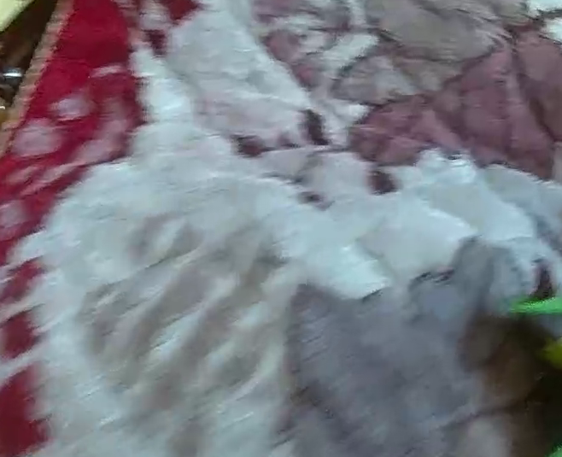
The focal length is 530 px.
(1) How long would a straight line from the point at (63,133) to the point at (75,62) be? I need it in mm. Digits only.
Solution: 51
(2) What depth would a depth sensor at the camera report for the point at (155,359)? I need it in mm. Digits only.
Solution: 167
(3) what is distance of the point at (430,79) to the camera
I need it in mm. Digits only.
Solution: 247
